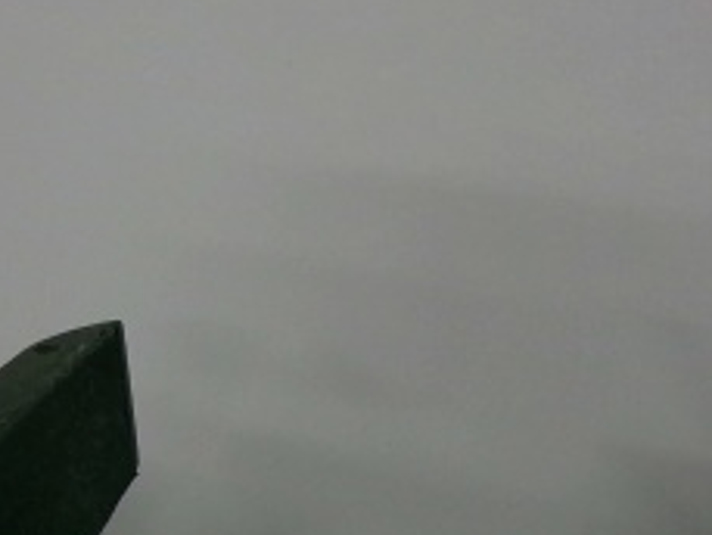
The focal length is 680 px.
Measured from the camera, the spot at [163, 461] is 11 cm away.
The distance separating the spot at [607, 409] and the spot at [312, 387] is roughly 5 cm.
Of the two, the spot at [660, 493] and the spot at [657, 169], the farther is the spot at [657, 169].
